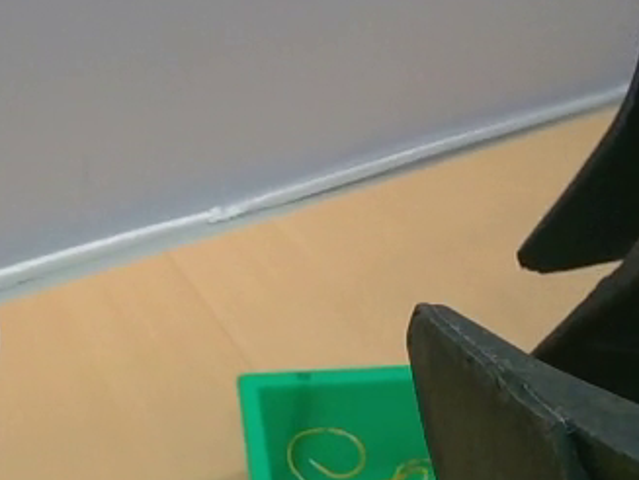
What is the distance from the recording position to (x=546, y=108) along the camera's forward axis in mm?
824

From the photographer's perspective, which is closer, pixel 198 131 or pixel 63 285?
pixel 63 285

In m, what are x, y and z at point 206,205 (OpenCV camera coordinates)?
(-0.096, -0.029, 0.638)

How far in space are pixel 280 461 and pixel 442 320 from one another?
0.313 metres

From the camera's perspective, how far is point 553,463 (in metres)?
0.090

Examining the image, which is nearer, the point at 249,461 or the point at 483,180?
the point at 249,461

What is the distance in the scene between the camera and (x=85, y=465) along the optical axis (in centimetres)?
43.2

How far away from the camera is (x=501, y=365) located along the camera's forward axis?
11.0 cm

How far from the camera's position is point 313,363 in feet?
1.686

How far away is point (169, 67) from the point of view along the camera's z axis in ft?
1.782

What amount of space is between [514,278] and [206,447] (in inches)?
11.07

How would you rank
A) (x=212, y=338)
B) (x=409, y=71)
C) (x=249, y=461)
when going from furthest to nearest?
(x=409, y=71) → (x=212, y=338) → (x=249, y=461)

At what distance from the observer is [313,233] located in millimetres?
627

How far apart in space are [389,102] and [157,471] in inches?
15.66

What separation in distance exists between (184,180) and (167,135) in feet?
0.156

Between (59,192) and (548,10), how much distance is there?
0.486 meters

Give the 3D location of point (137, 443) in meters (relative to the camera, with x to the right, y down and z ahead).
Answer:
(-0.109, 0.122, 0.449)

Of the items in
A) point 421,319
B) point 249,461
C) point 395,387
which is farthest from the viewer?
point 395,387

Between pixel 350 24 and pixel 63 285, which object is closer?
pixel 63 285

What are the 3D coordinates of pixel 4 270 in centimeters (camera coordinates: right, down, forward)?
(-23.7, 2.3, 55.3)

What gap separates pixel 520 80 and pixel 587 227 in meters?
0.492

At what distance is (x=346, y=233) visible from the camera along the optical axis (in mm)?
631

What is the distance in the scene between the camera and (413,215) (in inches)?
25.83
